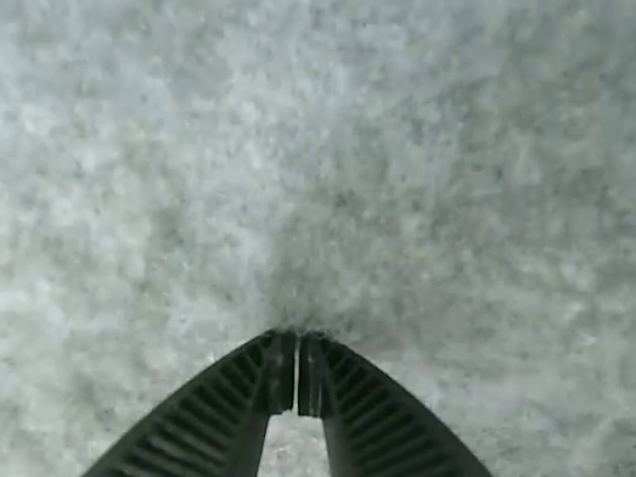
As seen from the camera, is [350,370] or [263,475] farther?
[263,475]

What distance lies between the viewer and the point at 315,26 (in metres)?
0.108

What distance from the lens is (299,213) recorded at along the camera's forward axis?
0.120m

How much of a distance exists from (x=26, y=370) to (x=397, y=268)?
0.093 metres

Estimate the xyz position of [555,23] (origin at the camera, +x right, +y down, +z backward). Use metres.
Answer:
(0.046, -0.042, -0.108)

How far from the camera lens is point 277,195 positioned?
11.9 cm

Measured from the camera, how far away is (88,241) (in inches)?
4.83

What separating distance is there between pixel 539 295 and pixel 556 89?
0.147ft

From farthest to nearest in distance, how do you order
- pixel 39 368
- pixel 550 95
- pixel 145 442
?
1. pixel 39 368
2. pixel 550 95
3. pixel 145 442

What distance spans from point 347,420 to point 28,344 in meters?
0.081

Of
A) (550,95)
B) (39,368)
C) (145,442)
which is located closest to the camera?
(145,442)

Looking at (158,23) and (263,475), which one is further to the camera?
(263,475)

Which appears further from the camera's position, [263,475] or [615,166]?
[263,475]

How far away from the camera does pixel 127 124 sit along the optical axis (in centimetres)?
11.4

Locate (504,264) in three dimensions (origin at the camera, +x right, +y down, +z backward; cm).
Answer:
(4.1, 0.6, -12.3)

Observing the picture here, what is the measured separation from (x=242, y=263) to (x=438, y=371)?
5.4 cm

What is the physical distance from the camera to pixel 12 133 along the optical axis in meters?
0.115

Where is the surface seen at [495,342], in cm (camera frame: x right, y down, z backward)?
(4.2, 2.4, -12.9)

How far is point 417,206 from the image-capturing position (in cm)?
11.9

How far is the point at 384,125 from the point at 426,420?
0.191ft

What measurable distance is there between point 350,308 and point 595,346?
0.189ft

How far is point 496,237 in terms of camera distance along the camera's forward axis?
0.121 metres

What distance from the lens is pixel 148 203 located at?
12.0 cm
